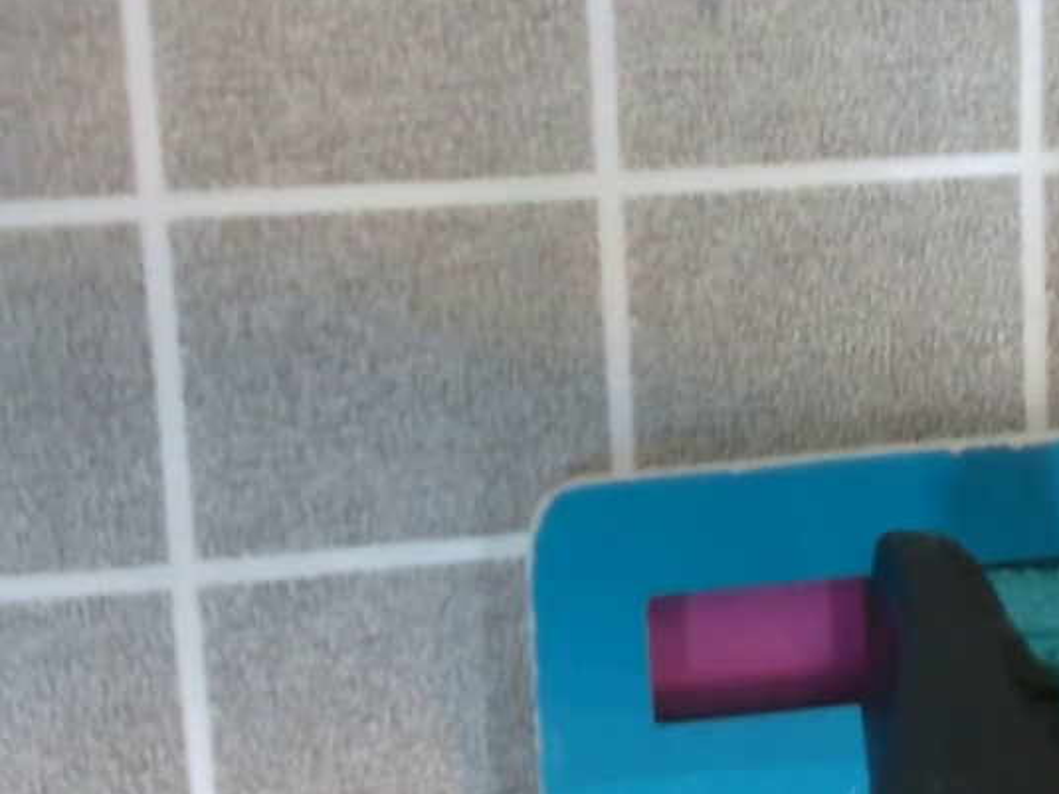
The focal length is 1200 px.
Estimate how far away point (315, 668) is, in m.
0.128
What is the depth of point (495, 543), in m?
0.130
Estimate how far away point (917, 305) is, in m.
0.133
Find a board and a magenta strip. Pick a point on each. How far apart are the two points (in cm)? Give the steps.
Board: at (596, 678), depth ≈ 12.7 cm
Magenta strip: at (763, 648), depth ≈ 13.0 cm
Offset in the image plane ≈ 1.8 cm
Depth offset = 13.0 - 12.7 = 0.3 cm
Total distance = √(offset in the image plane² + depth offset²) = √(1.8² + 0.3²) = 1.8 cm
